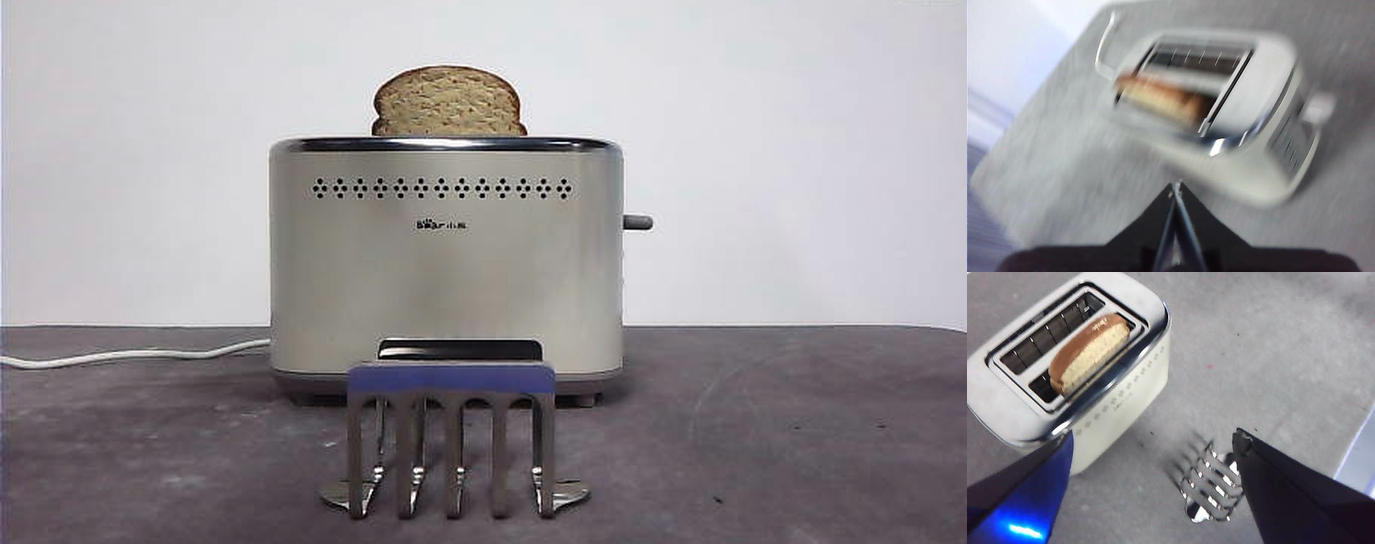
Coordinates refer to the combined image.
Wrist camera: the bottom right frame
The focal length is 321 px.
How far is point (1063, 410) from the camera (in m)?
0.35
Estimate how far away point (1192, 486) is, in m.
0.48
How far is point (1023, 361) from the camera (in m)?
0.41
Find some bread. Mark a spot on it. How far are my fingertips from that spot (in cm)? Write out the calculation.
Where the fingertips would meet: at (1153, 440), depth ≈ 13.3 cm
Bread: at (1090, 342), depth ≈ 33.5 cm
Ahead = object depth − fingertip depth = 33.5 − 13.3 = 20.2 cm
Right of the fingertips ≈ -6.6 cm
Down from the fingertips ≈ -6.1 cm
Straight-line distance = √(ahead² + right² + down²) = √(20.2² + (-6.6)² + (-6.1)²) = 22.1 cm
